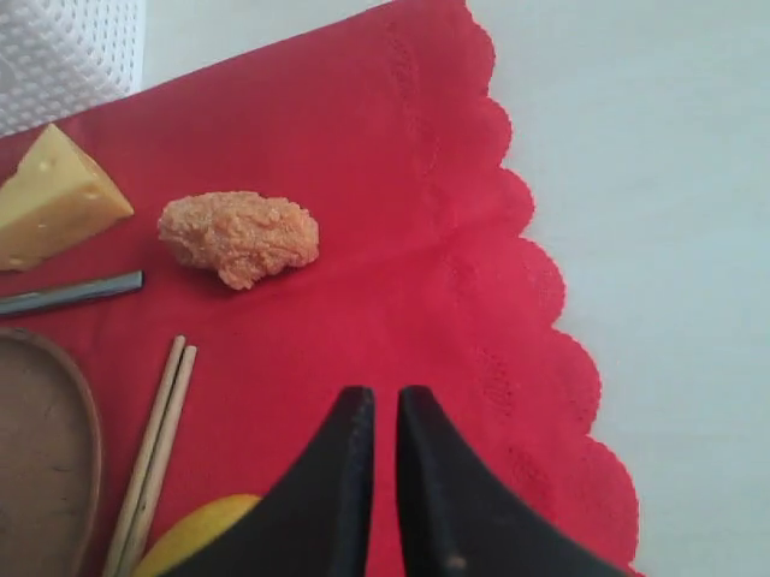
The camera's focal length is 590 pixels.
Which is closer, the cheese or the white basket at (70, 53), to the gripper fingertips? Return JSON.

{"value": "cheese"}

